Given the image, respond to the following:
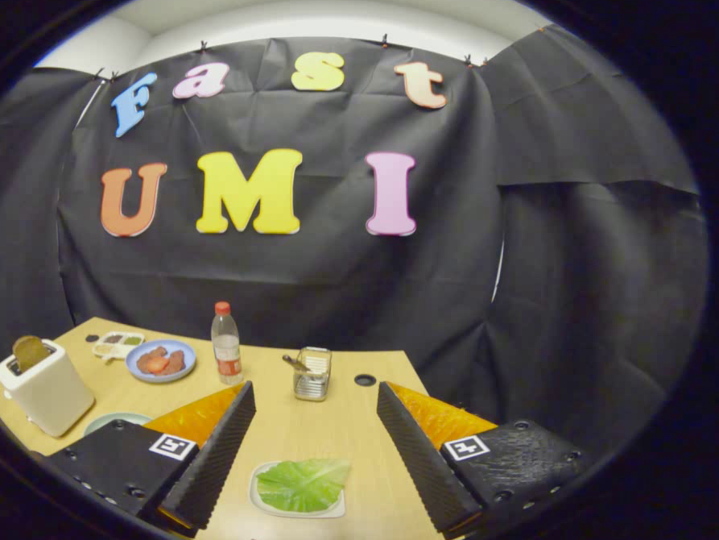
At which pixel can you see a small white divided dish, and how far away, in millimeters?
(117,344), 477 millimeters

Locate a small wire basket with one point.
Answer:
[312, 373]

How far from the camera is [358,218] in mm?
822

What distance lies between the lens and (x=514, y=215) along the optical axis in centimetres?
79.9

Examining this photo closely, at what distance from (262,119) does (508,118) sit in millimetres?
922

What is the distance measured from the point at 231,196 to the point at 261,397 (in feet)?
2.272

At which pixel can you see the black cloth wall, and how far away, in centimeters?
[299, 273], 82.6 centimeters

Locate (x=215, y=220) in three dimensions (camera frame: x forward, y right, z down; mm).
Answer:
(748, -471, -191)

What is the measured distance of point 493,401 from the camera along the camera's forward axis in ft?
2.448

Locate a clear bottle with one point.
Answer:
[225, 343]

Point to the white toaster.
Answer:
(46, 388)

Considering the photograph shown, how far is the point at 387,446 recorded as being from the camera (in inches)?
14.66

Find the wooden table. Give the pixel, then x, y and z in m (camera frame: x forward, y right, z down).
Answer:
[356,442], at (0.378, 0.009, 0.367)

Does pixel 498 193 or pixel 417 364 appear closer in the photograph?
pixel 498 193

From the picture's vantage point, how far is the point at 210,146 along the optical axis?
0.686 metres

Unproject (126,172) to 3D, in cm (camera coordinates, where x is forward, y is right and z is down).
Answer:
(61.1, -86.9, -44.1)

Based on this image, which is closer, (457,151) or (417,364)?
(457,151)

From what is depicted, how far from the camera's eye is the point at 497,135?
2.574 feet

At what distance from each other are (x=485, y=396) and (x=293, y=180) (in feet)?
3.735

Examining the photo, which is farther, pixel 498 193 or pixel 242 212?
pixel 498 193

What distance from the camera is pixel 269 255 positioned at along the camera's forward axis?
31.58 inches

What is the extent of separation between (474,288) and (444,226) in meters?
0.283

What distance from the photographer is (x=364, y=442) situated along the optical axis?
0.382 meters
